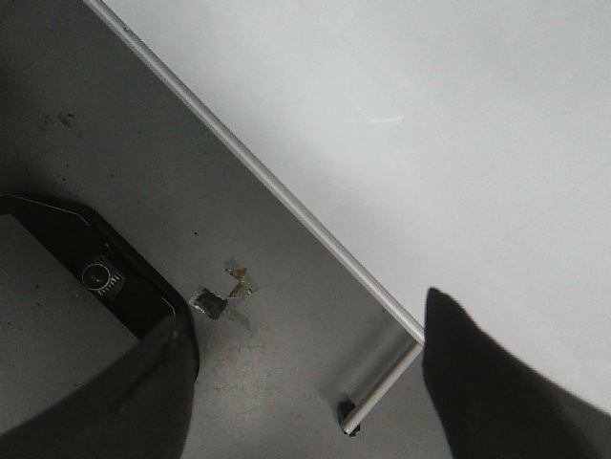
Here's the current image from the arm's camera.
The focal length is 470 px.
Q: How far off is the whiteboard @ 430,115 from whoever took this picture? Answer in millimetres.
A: About 327 mm.
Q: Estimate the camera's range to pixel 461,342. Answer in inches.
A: Looks like 3.6 in.
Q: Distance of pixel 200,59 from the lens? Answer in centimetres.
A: Maybe 41.4 cm.
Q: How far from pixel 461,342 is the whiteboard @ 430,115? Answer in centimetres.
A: That's roughly 26.0 cm.
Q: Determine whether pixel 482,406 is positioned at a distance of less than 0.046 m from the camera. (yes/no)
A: No
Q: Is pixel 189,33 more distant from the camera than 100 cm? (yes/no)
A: No
